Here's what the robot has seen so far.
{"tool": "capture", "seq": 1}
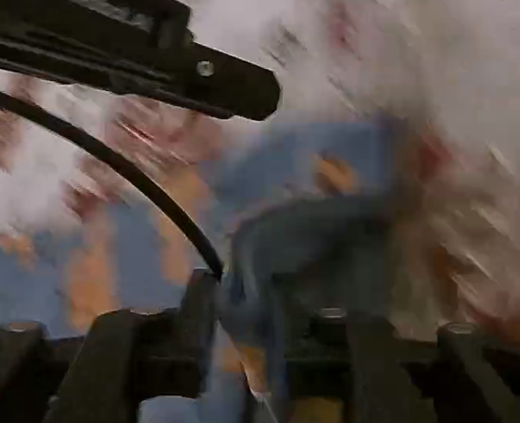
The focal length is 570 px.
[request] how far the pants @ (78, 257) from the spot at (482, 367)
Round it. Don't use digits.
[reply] thirty-five centimetres
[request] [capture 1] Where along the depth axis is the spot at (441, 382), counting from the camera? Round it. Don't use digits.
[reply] eight centimetres
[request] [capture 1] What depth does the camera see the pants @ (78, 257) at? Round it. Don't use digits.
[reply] thirty-nine centimetres
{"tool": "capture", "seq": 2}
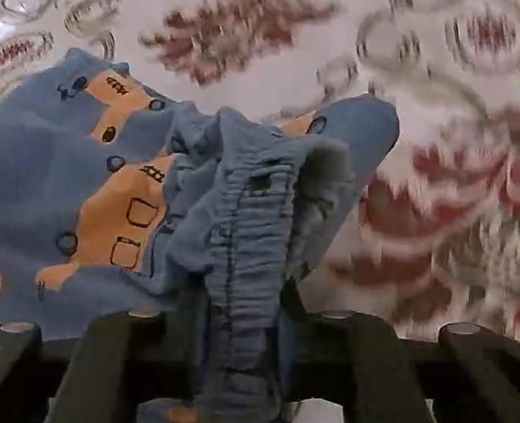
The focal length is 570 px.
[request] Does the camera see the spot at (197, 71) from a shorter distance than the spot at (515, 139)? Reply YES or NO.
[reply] NO
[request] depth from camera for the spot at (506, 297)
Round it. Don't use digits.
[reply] twenty-two centimetres
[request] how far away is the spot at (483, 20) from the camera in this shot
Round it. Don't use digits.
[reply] thirty-eight centimetres
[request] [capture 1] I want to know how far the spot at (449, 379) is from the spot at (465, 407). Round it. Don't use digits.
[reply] one centimetre
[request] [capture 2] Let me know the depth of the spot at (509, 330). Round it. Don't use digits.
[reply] twenty centimetres
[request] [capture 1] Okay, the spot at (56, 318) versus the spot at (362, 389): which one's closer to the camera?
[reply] the spot at (362, 389)
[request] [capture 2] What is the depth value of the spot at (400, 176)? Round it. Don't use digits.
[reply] twenty-eight centimetres
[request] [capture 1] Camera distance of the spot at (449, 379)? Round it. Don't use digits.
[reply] eight centimetres
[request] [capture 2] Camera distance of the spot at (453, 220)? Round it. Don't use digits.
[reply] twenty-six centimetres
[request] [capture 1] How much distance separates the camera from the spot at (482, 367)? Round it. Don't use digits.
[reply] eight centimetres
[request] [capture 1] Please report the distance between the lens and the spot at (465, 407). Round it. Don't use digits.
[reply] seven centimetres
